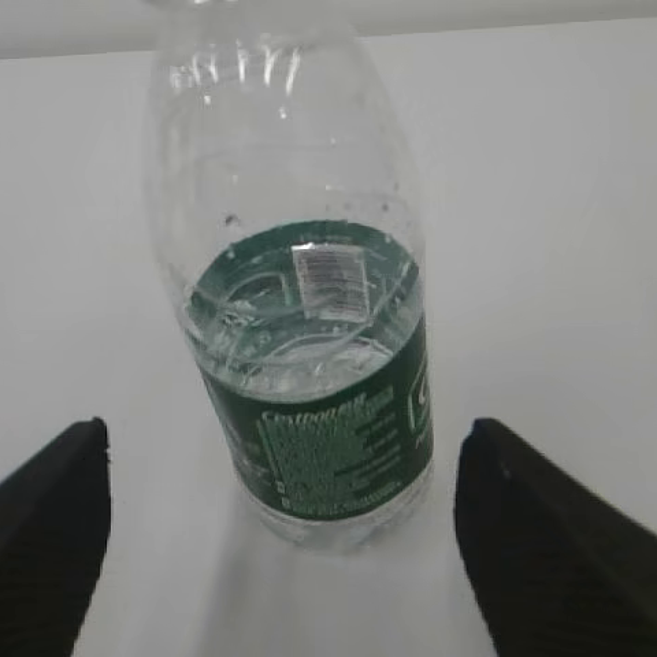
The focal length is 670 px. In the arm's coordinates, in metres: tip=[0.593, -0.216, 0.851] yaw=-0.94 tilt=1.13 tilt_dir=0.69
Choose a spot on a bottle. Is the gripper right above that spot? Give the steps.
Bottle: pixel (310, 368)
Spot straight below the gripper: (317, 603)
Offset right in the image ≈ 0.005 m
Offset up in the image ≈ 0.024 m
Image right, in the arm's axes = (cos(yaw), sin(yaw)) = (cos(-0.94), sin(-0.94)) = (0.590, -0.808)
Image up, in the arm's axes = (-sin(yaw), cos(yaw)) = (0.808, 0.590)
Move = offset right · image right + offset up · image up = 0.005 · (0.590, -0.808) + 0.024 · (0.808, 0.590) = (0.022, 0.010) m
Target = tip + move = (0.593, -0.216) + (0.022, 0.010) = (0.615, -0.206) m
Length of the move = √(0.022² + 0.010²) = 0.024 m
Lined up (within 0.02 m)? 0.024 ≥ 0.02, so no
